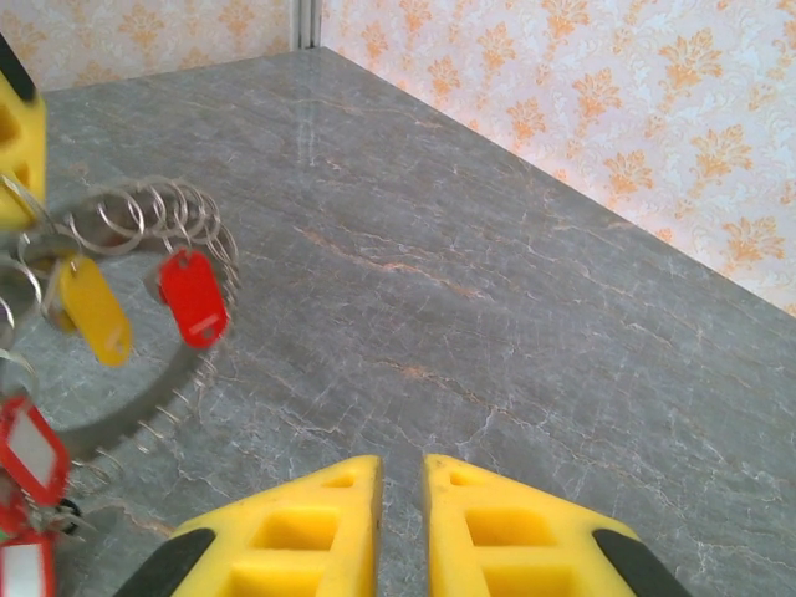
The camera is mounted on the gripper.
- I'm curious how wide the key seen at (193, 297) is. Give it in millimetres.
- About 22 millimetres, judging by the image.
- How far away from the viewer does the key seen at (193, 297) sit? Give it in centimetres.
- Depth: 20.6 centimetres.
